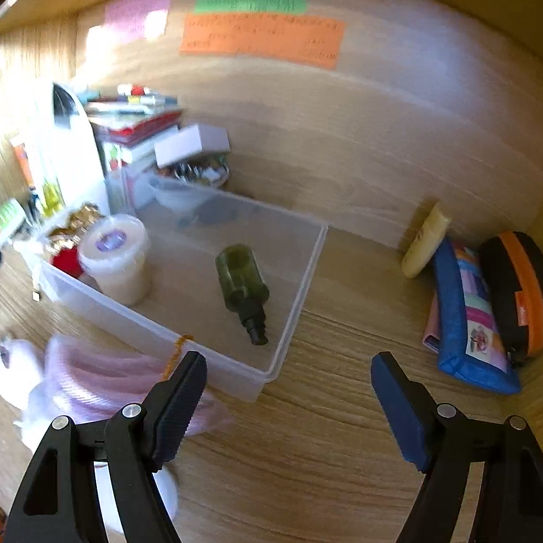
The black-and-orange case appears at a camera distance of 199 millimetres.
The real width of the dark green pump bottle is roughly 38 millimetres.
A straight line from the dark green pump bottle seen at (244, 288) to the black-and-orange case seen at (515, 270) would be 267 millimetres long.
